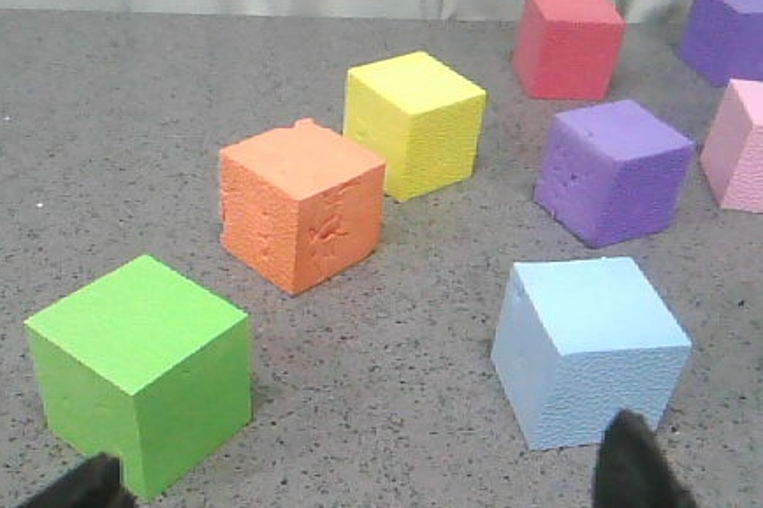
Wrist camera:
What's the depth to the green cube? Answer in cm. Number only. 32.2
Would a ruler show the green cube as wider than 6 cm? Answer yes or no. yes
